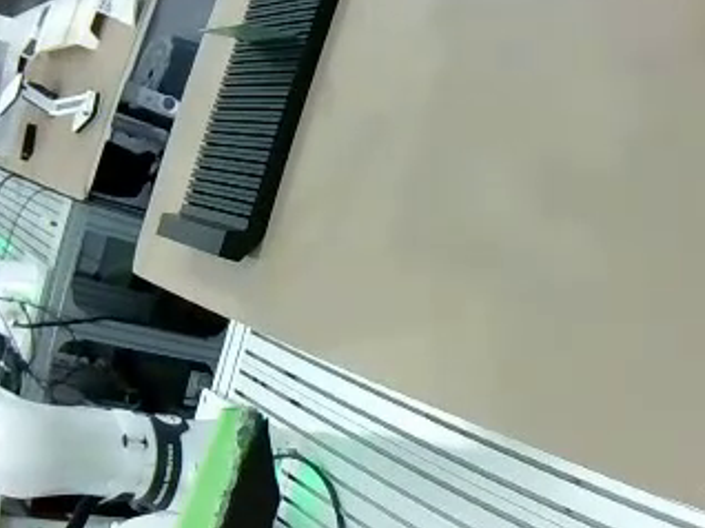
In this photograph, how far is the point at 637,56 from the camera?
557 millimetres

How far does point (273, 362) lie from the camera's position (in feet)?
3.580

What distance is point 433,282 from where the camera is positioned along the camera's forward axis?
67.5 centimetres

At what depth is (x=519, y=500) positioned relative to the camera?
73.2 centimetres

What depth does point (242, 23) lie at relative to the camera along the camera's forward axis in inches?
40.41

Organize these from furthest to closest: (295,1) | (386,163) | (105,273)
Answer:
(105,273) > (295,1) > (386,163)

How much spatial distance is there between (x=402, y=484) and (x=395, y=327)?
24.7cm

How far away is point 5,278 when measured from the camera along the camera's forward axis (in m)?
1.936

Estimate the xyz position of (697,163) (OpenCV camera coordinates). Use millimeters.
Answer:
(232, -67, 501)

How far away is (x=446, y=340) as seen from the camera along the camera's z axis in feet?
2.128

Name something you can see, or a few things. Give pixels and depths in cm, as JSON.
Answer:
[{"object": "rack", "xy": [271, 58], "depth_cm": 93.7}]

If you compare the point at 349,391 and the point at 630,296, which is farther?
the point at 349,391

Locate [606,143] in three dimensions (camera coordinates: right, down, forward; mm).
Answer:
(187, -89, 564)

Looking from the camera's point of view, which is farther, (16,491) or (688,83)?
(16,491)

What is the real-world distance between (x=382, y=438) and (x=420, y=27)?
454mm

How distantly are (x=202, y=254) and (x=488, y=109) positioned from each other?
465 mm

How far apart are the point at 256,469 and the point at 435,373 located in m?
0.523

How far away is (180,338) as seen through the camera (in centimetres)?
225.5
